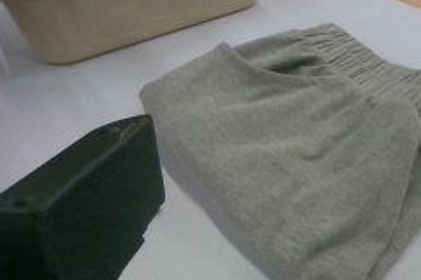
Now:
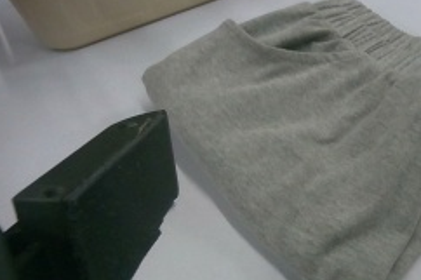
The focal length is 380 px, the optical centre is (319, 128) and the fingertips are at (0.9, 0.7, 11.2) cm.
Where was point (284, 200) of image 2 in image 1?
[272, 211]
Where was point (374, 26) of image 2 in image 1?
[357, 54]
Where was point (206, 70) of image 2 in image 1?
[201, 89]
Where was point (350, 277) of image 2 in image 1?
out of view
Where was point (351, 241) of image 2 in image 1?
[333, 248]
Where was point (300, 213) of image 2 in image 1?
[286, 222]
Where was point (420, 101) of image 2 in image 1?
[397, 123]
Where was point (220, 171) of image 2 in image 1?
[213, 183]
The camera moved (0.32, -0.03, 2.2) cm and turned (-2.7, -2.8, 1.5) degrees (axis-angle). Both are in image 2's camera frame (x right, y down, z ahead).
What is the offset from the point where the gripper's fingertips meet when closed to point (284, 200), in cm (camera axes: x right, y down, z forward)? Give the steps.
Same point in image 1: (272, 211)
Lens distortion: small
Corrected for the turn = (272, 211) rotated by (2.7, 2.8, -1.5) degrees = (293, 193)
Shift in x = 293 - 284 = 9 px, too small to triangulate
Estimated depth ~ 20.6 cm
Right of the camera = (x - centre x) * depth / focal length = (284 - 319) * 20.6 / 380 = -1.9 cm
Down from the camera = (y - centre y) * depth / focal length = (200 - 128) * 20.6 / 380 = 3.9 cm
Offset = (right, down, depth) - fingertips = (-1.9, 3.9, 20.6) - (0.9, 0.7, 11.2) = (-2.8, 3.2, 9.4) cm
Between the fingers? no
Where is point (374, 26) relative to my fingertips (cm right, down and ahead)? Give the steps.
Same point in image 1: (357, 54)
Lens distortion: small
Corrected for the turn = (357, 54) rotated by (2.7, 2.8, -1.5) degrees = (374, 33)
Shift in y = 33 - 26 = 7 px, too small to triangulate
Estimated depth ~ 28.5 cm
Right of the camera = (x - centre x) * depth / focal length = (374 - 319) * 28.5 / 380 = 4.1 cm
Down from the camera = (y - centre y) * depth / focal length = (26 - 128) * 28.5 / 380 = -7.7 cm
Offset = (right, down, depth) - fingertips = (4.1, -7.7, 28.5) - (0.9, 0.7, 11.2) = (3.2, -8.4, 17.3) cm
Between the fingers? no
